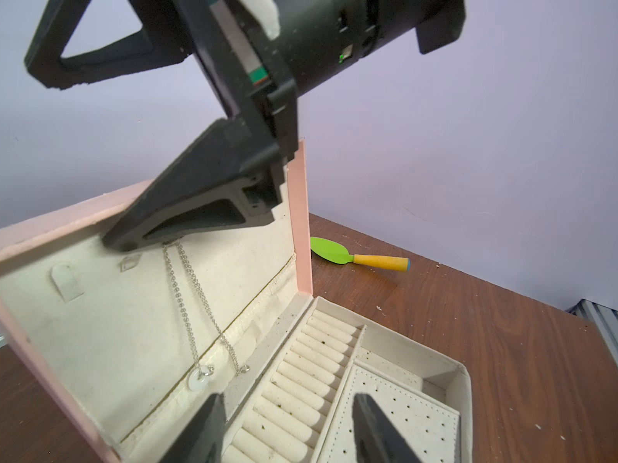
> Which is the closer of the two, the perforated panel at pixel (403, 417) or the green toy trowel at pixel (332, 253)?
The perforated panel.
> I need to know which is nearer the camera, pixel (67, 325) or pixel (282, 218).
Pixel (67, 325).
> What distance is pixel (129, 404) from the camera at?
Roughly 13.7 cm.
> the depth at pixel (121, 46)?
Roughly 14.4 cm.
